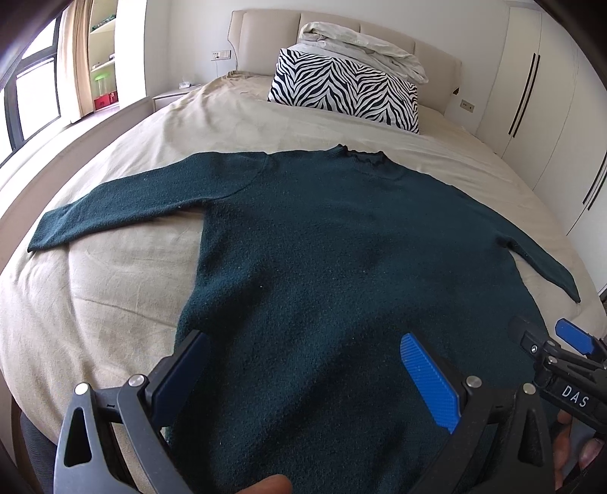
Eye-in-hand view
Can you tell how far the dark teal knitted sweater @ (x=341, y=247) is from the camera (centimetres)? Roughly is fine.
26
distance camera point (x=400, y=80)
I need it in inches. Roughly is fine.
29
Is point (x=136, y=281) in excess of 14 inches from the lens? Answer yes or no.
No
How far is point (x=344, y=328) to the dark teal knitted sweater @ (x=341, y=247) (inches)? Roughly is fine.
4
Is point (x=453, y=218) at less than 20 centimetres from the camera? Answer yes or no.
No
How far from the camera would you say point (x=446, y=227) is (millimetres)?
319
